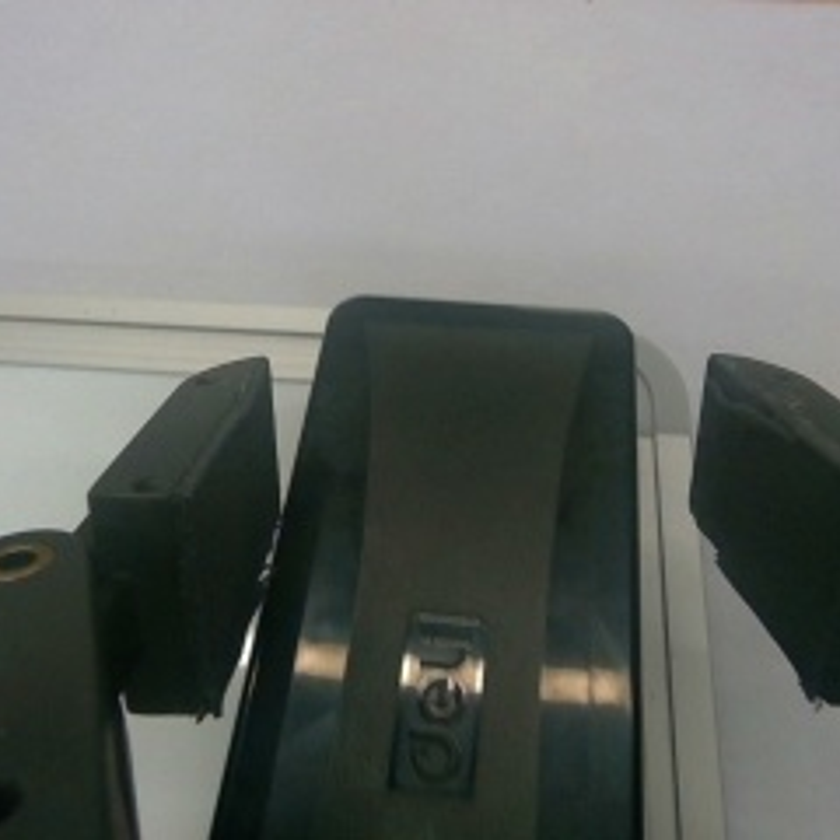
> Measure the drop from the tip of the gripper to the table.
The fingertips are 3.6 cm off the table.
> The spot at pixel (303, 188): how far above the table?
Measured up from the table, the spot at pixel (303, 188) is at 0.0 cm.
